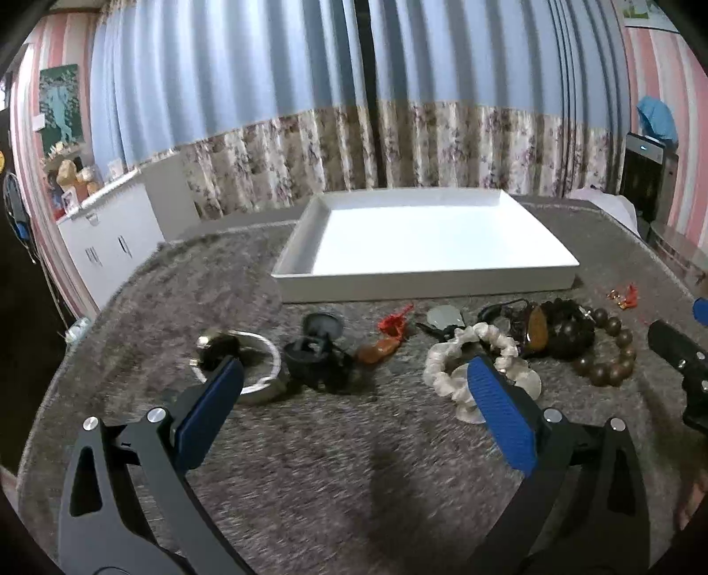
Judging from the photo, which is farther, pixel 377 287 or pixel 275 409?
pixel 377 287

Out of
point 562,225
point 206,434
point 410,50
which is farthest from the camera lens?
point 410,50

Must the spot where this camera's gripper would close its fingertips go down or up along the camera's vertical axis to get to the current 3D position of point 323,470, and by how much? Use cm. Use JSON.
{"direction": "down", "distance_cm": 8.5}

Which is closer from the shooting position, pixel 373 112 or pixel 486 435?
pixel 486 435

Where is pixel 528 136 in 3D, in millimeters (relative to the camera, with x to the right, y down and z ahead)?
(1058, -888, 1234)

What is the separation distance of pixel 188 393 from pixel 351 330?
0.597ft

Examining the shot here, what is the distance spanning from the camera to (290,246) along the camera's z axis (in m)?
0.299

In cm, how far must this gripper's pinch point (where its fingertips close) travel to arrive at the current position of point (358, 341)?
10.6

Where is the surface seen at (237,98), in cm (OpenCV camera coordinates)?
(-65.5, -104.0, 118.8)

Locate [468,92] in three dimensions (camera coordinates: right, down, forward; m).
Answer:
(0.640, -1.062, 1.154)

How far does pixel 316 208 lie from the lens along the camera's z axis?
0.422 m

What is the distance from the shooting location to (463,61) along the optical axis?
3.422 feet

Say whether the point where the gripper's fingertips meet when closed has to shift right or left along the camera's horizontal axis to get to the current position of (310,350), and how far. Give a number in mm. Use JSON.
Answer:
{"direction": "left", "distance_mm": 30}

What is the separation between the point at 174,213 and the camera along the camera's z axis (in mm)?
1053

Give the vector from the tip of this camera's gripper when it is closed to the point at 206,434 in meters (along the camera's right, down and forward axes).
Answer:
(-0.047, 0.013, -0.062)

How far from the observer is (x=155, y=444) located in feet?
0.158

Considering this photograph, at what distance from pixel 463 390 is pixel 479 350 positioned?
0.156 ft

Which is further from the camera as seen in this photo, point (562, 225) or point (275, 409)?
point (562, 225)

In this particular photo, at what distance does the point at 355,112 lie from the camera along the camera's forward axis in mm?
1260

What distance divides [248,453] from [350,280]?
0.585 feet

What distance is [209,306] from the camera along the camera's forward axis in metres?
0.292

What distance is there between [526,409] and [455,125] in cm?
156.3

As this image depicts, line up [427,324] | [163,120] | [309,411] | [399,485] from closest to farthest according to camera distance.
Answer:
[399,485], [309,411], [427,324], [163,120]

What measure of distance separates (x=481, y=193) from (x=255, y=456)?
0.491 m

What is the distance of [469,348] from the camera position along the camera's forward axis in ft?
0.650

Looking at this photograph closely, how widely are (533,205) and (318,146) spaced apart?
3.951 ft

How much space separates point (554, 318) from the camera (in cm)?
19.2
